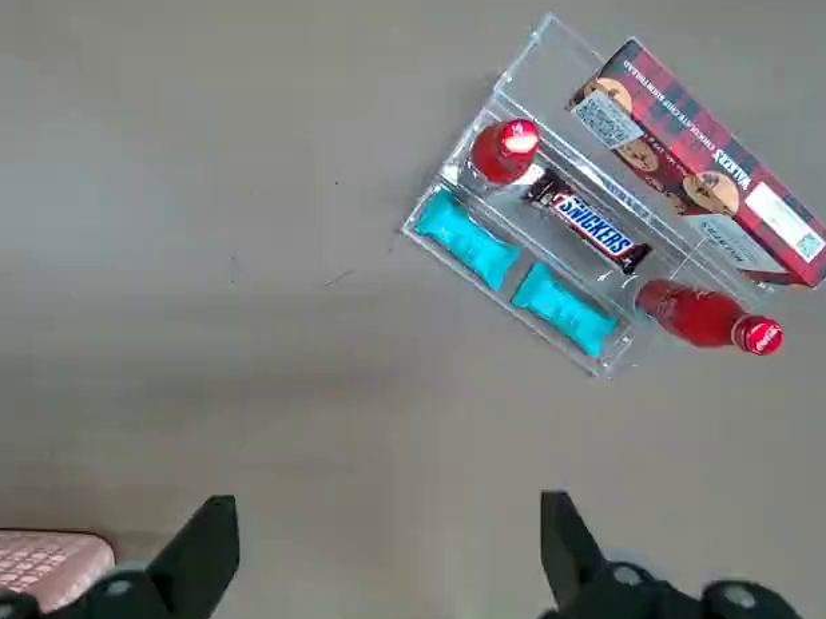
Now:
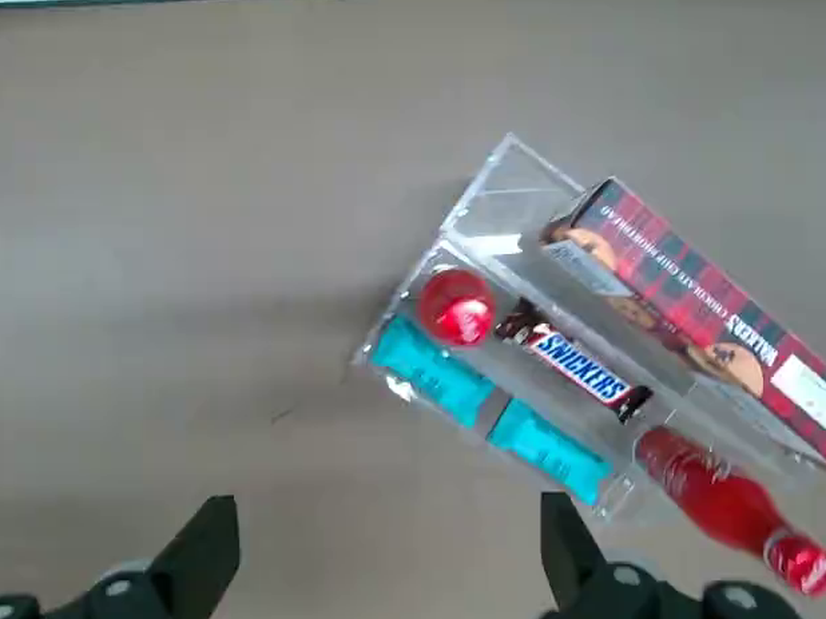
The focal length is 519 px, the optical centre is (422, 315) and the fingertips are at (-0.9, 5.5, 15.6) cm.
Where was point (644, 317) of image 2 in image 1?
[651, 158]
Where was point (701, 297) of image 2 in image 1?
[695, 134]
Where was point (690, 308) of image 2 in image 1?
[687, 142]
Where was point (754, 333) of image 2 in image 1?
[734, 163]
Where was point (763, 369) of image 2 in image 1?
[739, 192]
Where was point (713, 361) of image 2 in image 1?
[702, 187]
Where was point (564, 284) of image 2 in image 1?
[585, 148]
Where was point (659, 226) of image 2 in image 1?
[666, 77]
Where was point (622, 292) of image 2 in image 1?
[634, 135]
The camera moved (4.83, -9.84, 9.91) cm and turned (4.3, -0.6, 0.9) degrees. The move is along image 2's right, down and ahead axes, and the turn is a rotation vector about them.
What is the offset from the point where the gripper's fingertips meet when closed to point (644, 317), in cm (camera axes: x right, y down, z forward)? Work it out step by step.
Same point in image 1: (651, 158)
Lens distortion: small
Without the rotation = (651, 158) rotated by (-4.3, 0.6, -0.9) degrees = (651, 195)
Shift in y = 195 - 317 = -122 px
Pixels from centre = 195 - 315 = -120 px
Depth = (focal length * move down - pixels from centre * move ahead) / shift = (519 * (-9.84) - (-120) * 9.91) / (-122) = (-5106.96 - (-1189.2)) / (-122) = -3917.76 / (-122) = 32.1 cm
Right of the camera = (x - centre x) * depth / focal length = (644 - 422) * 32.1 / 519 = 13.7 cm
Down from the camera = (y - centre y) * depth / focal length = (317 - 315) * 32.1 / 519 = 0.1 cm
From the fingertips = (right, down, depth) - fingertips = (13.7, 0.1, 32.1) - (-0.9, 5.5, 15.6) = (14.6, -5.4, 16.5) cm
Between the fingers? no
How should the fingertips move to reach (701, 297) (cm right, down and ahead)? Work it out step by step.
Same point in image 1: (695, 134)
Lens distortion: small
Without the rotation = (695, 134) rotated by (-4.3, 0.6, -0.9) degrees = (693, 172)
Shift in y = 172 - 297 = -125 px
Pixels from centre = 172 - 315 = -143 px
Depth = (focal length * move down - pixels from centre * move ahead) / shift = (519 * (-9.84) - (-143) * 9.91) / (-125) = (-5106.96 - (-1417.13)) / (-125) = -3689.83 / (-125) = 29.5 cm
Right of the camera = (x - centre x) * depth / focal length = (701 - 422) * 29.5 / 519 = 15.9 cm
Down from the camera = (y - centre y) * depth / focal length = (297 - 315) * 29.5 / 519 = -1.0 cm
From the fingertips = (right, down, depth) - fingertips = (15.9, -1.0, 29.5) - (-0.9, 5.5, 15.6) = (16.8, -6.5, 13.9) cm
Between the fingers? no
